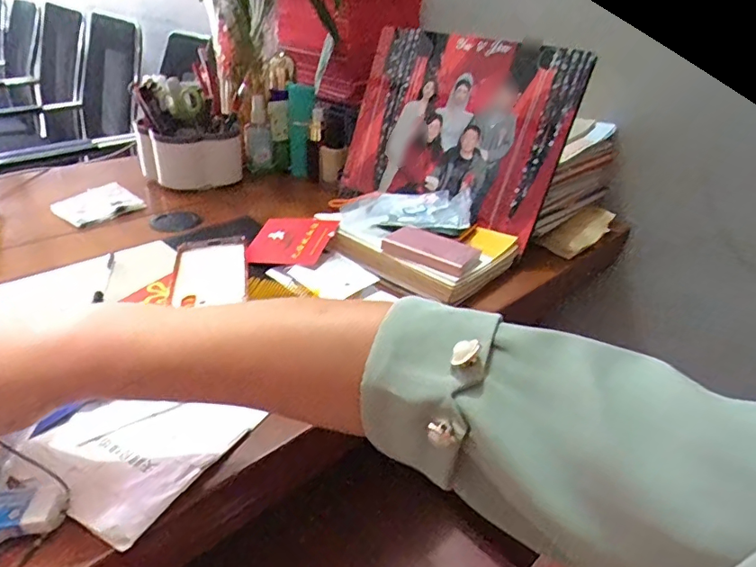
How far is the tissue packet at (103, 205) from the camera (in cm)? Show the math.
Opposite edges: (56, 216), (133, 194)
Physical span ≈ 10.6 cm
Span in the image = √((133 − 56)² + (216 − 194)²) = 80 px
Focal length ≈ 510 px
Depth = focal length × physical span ÷ span in the image = 510 × 10.6 ÷ 80 = 67.6 cm
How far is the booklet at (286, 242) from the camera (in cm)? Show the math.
Opposite edges: (247, 261), (338, 222)
Physical span ≈ 11.4 cm
Span in the image = √((338 − 247)² + (261 − 222)²) = 99 px
Depth = focal length × physical span ÷ span in the image = 510 × 11.4 ÷ 99 = 58.7 cm
